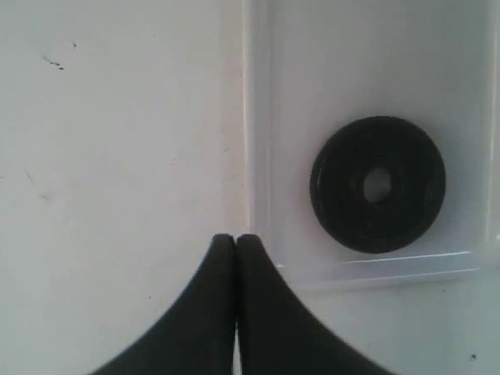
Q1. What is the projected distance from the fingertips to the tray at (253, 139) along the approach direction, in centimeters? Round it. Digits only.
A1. 16

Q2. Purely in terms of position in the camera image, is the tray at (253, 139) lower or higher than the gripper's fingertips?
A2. higher

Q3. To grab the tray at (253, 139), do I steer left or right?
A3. right

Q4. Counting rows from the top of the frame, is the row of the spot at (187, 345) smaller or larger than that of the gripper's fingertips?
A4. larger

